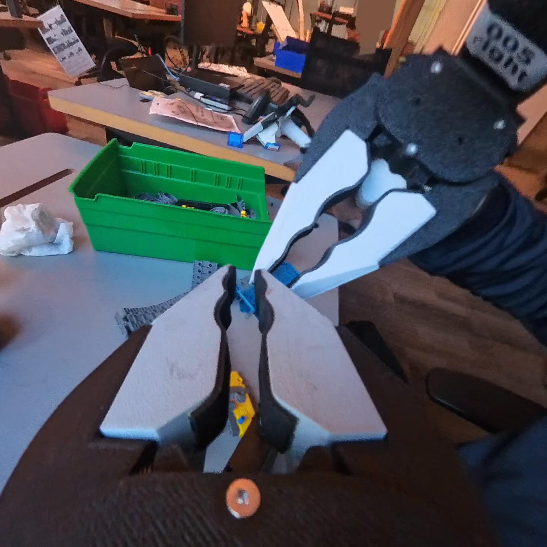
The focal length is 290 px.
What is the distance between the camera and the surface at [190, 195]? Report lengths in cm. 58.6 centimetres or so.
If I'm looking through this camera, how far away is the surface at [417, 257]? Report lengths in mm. 304 millimetres, roughly.
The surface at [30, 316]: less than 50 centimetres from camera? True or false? True.
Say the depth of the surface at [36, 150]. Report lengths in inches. Around 24.5 inches.
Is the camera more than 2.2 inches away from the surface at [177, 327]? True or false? True.
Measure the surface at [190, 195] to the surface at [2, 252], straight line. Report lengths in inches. It comes to 12.8 inches.
